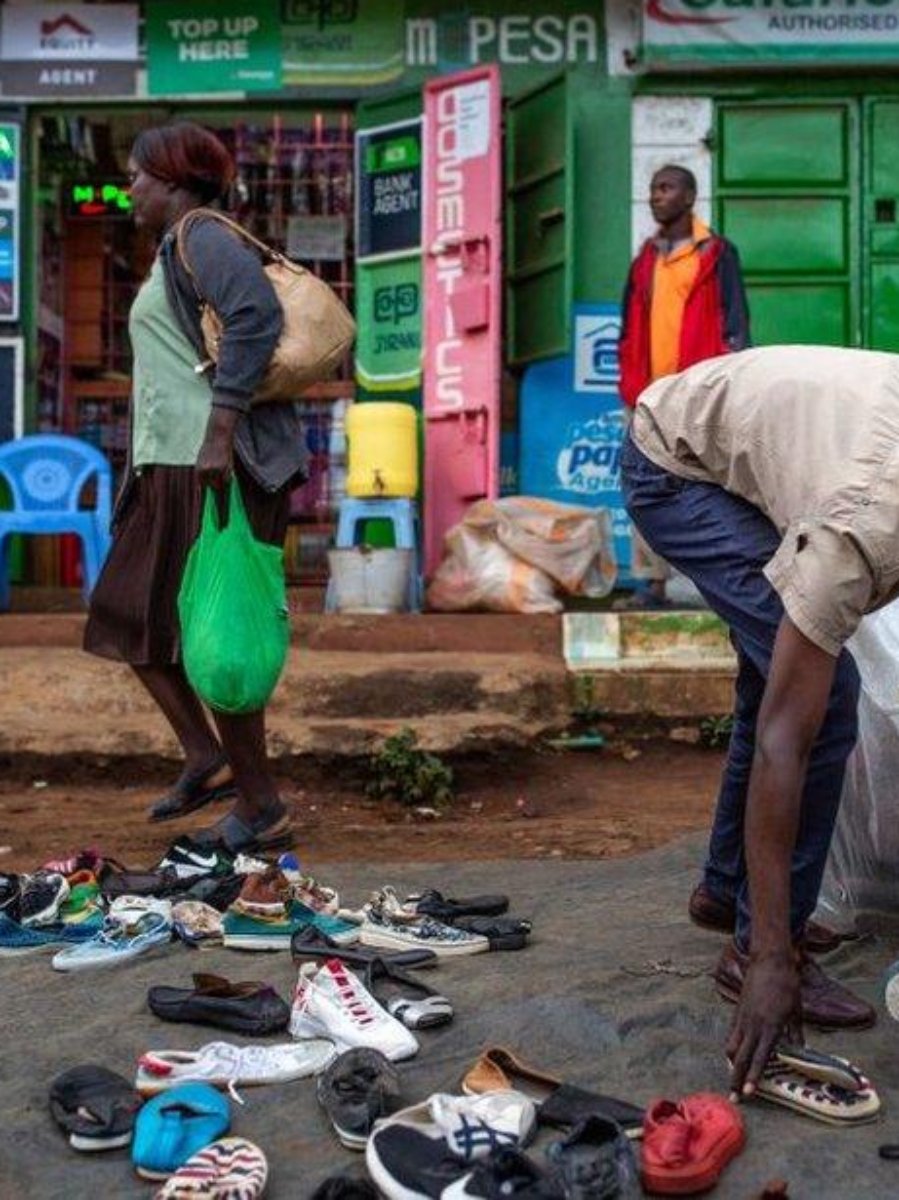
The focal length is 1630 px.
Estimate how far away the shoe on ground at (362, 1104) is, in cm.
239.8
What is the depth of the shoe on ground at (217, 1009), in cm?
281.2
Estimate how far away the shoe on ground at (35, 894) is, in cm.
359.8
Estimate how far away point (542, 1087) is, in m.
2.44
